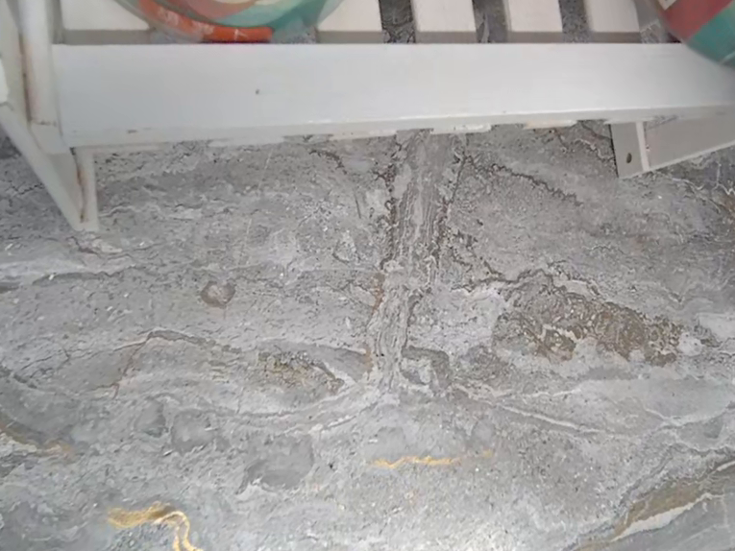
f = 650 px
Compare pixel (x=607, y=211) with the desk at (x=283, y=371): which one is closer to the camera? the desk at (x=283, y=371)
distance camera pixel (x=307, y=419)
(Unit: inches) around 11.7 inches
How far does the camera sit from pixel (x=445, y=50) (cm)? around 17.4 centimeters
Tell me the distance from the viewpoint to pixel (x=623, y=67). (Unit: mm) around 193 millimeters
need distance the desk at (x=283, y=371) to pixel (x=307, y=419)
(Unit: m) around 0.024 meters
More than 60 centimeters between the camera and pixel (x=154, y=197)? no
